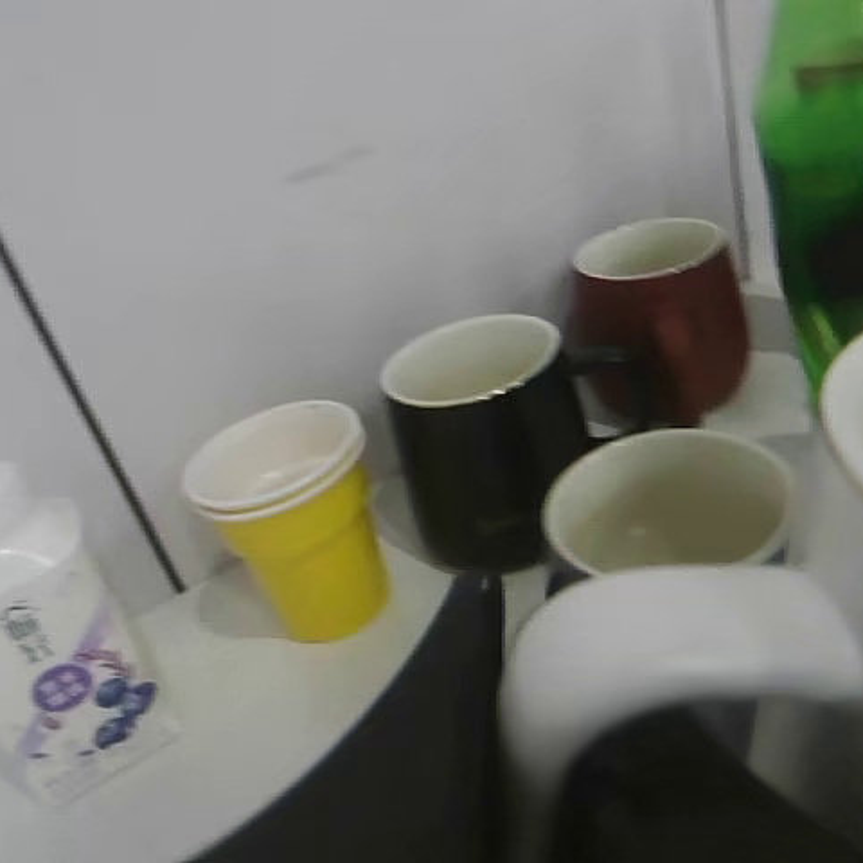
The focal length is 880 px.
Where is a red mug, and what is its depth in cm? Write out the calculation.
Location: (655, 283)
Edge pixels: (580, 340), (742, 309)
Size in pixels = √((742 − 580)² + (340 − 309)²) = 165 px
Actual size ≈ 8.6 cm
Depth = focal length × actual size ÷ size in pixels = 880 × 8.6 ÷ 165 = 45.9 cm
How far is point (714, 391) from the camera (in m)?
0.459
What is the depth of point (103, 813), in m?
0.330
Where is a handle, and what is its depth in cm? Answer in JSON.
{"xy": [587, 360], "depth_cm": 40.4}
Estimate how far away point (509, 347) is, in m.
0.418
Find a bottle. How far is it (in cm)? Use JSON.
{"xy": [27, 630], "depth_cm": 31.0}
